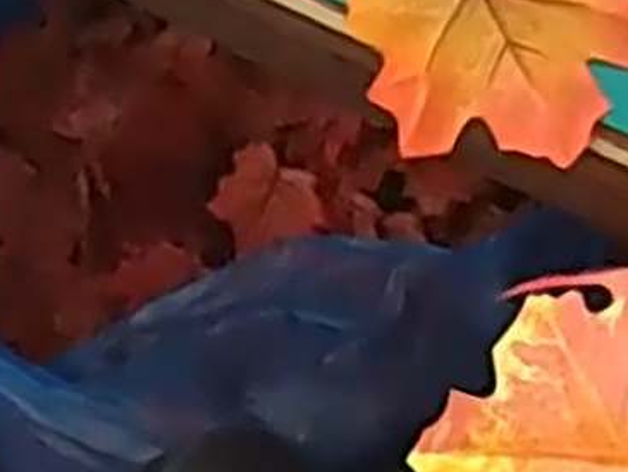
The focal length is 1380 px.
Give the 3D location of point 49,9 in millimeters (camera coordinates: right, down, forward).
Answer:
(-199, -172, 1081)

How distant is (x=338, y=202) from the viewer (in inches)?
39.58

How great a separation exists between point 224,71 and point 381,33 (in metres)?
0.641

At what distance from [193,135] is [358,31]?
64.8 centimetres

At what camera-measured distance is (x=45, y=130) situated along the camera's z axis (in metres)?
1.109

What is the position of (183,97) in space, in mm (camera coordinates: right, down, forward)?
(-96, -103, 1043)

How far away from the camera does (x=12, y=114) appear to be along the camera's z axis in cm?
110.1

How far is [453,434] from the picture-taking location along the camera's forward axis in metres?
0.342

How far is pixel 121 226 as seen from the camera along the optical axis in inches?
41.37

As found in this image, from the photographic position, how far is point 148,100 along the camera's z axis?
1046 millimetres

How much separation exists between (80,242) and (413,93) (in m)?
0.690

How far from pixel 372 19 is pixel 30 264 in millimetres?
695

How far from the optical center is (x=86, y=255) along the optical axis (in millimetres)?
1052

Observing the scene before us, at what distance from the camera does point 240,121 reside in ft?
3.405

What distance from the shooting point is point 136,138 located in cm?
104.8

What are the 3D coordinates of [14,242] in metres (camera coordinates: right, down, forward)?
(-0.218, 0.005, 1.047)
